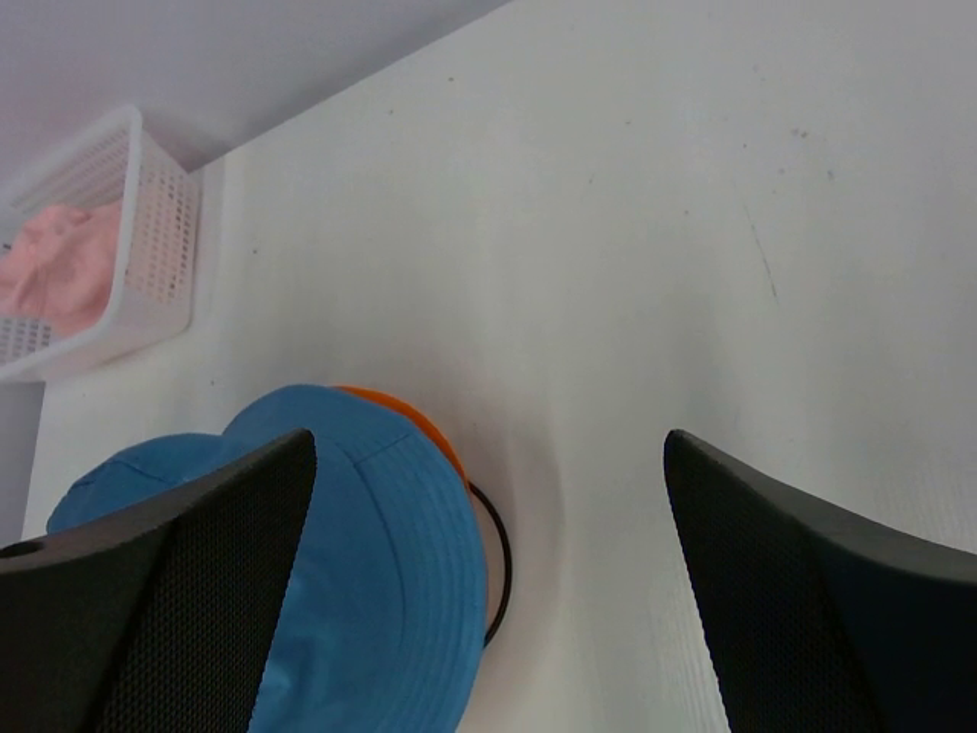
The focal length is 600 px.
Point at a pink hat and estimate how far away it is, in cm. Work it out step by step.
Pixel: (54, 260)
Opposite edges: (51, 326), (63, 204)
Apparent size = √((63 − 51)² + (326 − 204)²) = 123 px
True size ≈ 13.4 cm
Depth = focal length × true size ÷ apparent size = 600 × 13.4 ÷ 123 = 65.4 cm
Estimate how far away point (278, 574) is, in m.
0.125
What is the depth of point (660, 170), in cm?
42.3
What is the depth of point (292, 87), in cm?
62.9
